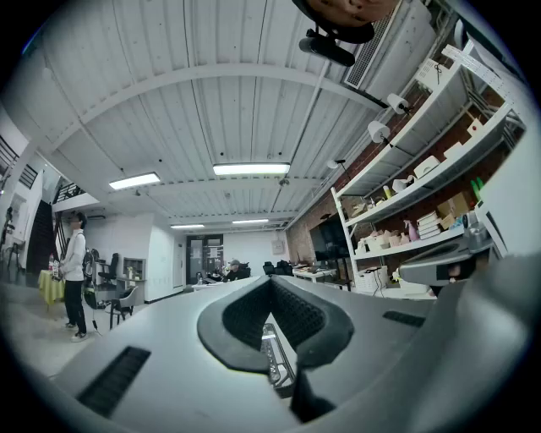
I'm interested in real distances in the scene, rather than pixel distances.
I want to know how far the spot at x=250, y=201 is from the spot at x=361, y=163. Roughly is fine. Tell me briefly. Around 3.0 meters.
From the camera, how far is the spot at x=305, y=276? Roughly is fine. Tell me briefly. About 2.6 meters from the camera.
Has the spot at x=250, y=201 got more than 8 meters of space between it and the camera? (Y/N) N.
